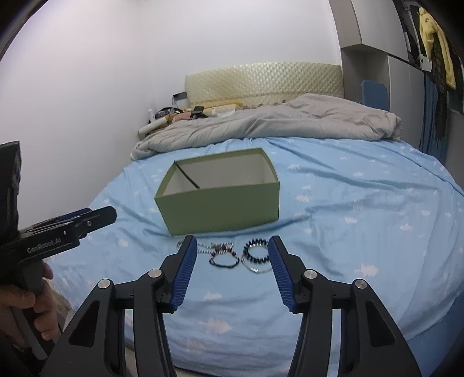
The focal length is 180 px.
object width the green box	235 mm
true distance the blue sheet at pixel (374, 211) to the green box at pixel (237, 194)	338 mm
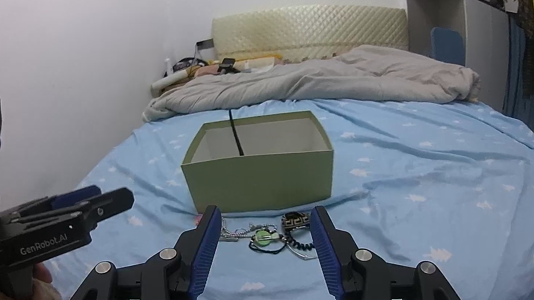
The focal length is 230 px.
true distance the green box at pixel (283, 168) to the blue bedsheet at pixel (454, 185)	361 mm
